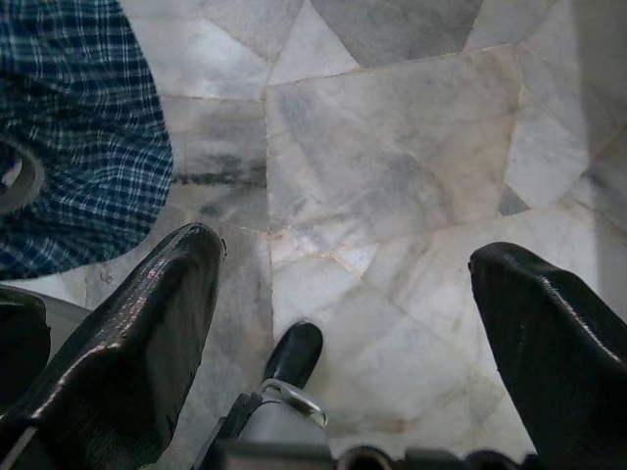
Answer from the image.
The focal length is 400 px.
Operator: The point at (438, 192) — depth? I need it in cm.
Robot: 69
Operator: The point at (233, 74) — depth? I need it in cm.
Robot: 71
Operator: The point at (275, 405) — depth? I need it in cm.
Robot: 32
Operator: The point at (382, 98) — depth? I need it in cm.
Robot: 71
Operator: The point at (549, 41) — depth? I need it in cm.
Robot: 74
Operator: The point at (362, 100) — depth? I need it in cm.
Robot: 71
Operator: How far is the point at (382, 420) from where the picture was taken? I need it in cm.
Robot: 64
